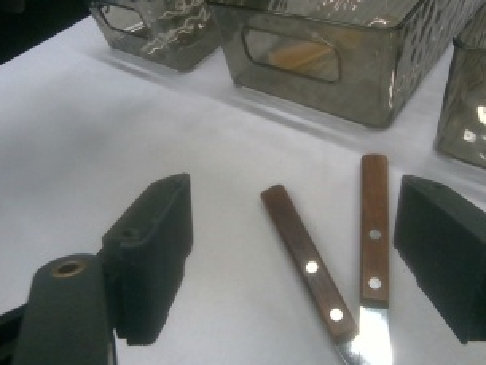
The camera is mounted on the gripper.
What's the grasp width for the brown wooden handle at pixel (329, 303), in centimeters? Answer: 1.3
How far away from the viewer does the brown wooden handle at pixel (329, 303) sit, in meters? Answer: 0.165
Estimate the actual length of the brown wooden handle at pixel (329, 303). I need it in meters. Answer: 0.095
